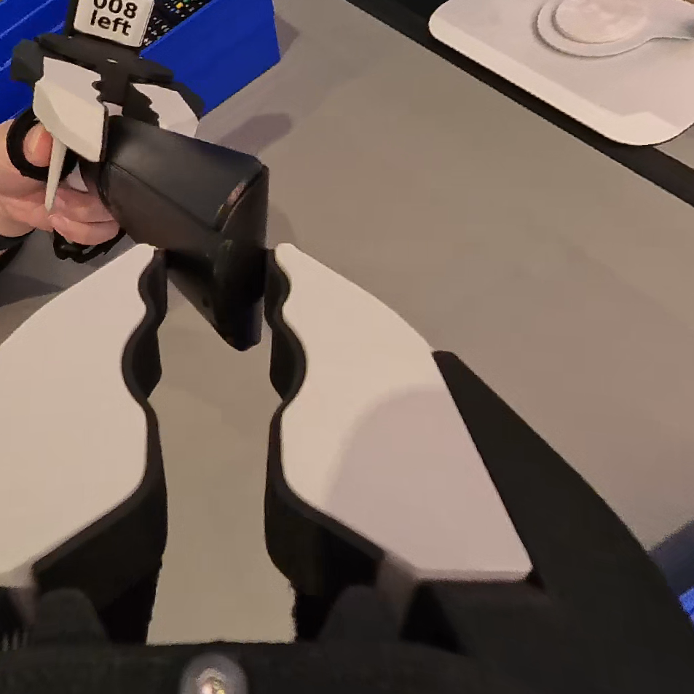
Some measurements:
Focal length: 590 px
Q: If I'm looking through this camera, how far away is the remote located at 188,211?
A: about 0.132 m
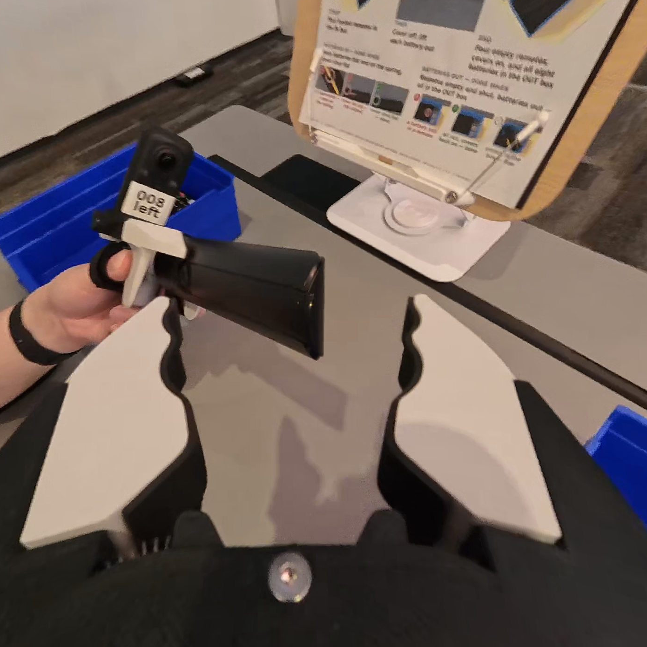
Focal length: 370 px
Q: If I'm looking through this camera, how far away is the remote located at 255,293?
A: about 0.167 m
